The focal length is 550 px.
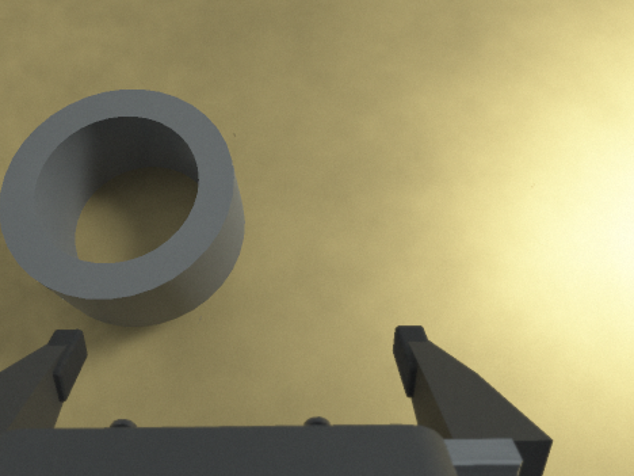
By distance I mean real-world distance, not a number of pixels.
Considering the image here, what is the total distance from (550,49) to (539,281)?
149 mm

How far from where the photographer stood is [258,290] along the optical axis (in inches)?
10.87

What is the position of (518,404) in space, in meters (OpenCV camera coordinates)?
(0.092, 0.077, 0.258)

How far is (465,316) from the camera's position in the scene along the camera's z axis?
0.897ft

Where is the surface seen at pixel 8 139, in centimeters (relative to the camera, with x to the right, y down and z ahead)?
(-18.1, -5.8, 30.9)

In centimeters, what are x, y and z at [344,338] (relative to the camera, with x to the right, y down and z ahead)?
(1.3, 4.9, 26.8)

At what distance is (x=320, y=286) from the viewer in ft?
0.911

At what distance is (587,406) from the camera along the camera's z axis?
0.847 feet

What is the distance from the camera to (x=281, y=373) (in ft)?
0.854

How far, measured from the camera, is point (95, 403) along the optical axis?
0.253 meters

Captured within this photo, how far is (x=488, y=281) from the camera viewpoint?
0.281 metres

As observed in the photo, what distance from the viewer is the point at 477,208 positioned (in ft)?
0.974

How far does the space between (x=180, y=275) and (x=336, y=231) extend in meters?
0.093

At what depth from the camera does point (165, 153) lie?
287mm
